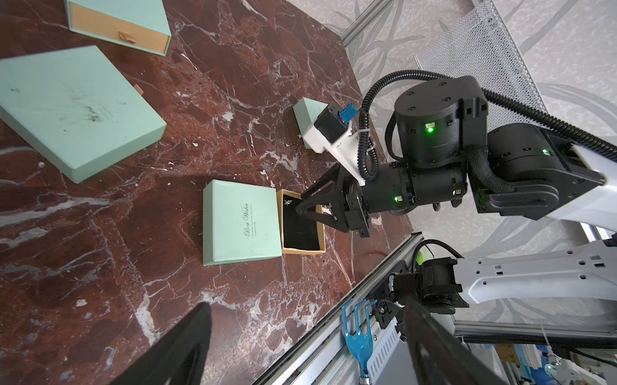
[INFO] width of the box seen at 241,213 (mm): 94
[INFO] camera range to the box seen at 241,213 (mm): 271
